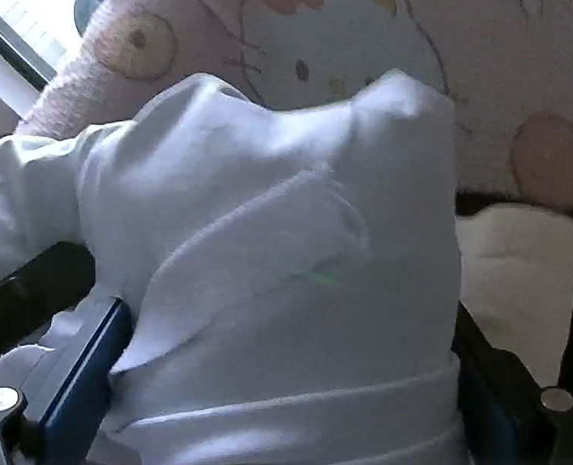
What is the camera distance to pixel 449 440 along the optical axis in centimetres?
9.0

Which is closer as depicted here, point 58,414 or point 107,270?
point 58,414

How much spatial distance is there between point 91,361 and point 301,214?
0.183ft

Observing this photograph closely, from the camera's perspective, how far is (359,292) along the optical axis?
0.09 meters

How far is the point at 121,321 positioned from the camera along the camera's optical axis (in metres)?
0.11

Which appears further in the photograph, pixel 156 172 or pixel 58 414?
pixel 156 172

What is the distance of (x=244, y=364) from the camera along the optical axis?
92 millimetres

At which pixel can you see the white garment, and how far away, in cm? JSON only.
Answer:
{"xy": [270, 295], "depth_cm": 9.3}

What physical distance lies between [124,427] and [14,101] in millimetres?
1659

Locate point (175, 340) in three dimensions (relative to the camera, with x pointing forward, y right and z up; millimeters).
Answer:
(97, -23, -24)

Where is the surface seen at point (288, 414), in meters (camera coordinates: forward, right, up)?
(0.087, 0.000, -0.035)

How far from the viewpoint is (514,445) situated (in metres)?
0.07

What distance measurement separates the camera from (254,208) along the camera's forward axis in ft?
0.31

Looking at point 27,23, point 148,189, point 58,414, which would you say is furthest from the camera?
point 27,23

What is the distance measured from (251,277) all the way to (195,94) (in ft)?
0.17

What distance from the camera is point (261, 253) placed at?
94mm

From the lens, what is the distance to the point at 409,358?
9.1cm

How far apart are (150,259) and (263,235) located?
0.03 m
